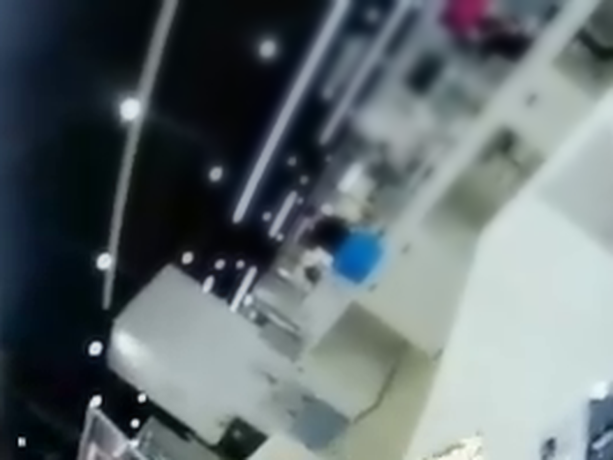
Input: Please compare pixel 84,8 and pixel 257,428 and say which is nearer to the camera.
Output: pixel 84,8
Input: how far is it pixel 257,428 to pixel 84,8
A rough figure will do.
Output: 13 feet
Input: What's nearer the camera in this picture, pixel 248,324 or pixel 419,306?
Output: pixel 419,306
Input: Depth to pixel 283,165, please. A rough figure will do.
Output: 19 feet
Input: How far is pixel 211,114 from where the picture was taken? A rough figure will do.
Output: 14 feet
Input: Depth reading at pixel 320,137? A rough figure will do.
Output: 19 feet
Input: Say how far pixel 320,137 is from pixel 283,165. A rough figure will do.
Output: 2 feet
